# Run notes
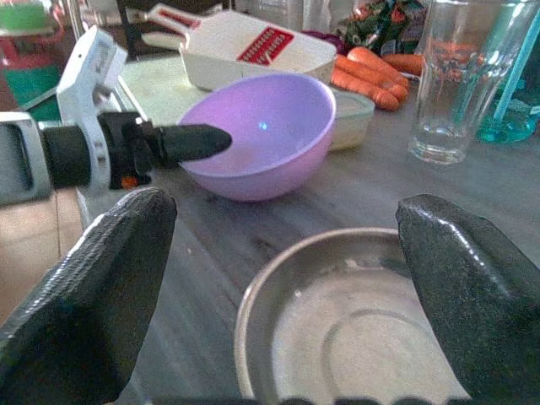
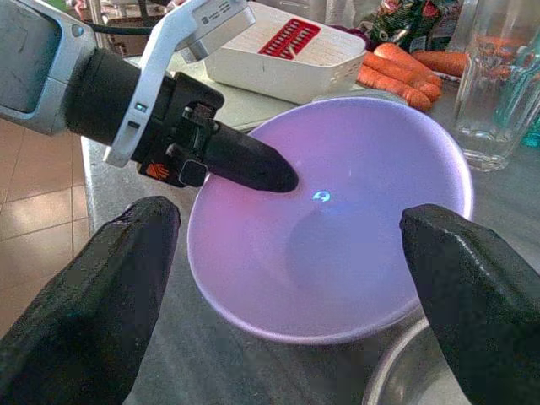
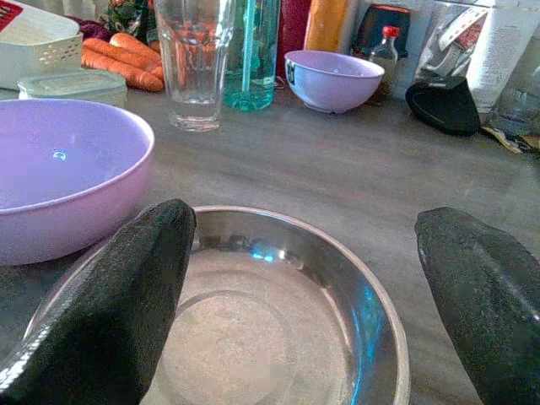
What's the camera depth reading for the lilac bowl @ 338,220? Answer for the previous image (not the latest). 20.1cm.
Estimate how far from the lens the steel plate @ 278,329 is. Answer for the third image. 17.7cm.
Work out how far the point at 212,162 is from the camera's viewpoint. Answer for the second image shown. 19.1cm.
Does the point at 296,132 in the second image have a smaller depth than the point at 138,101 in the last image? Yes.
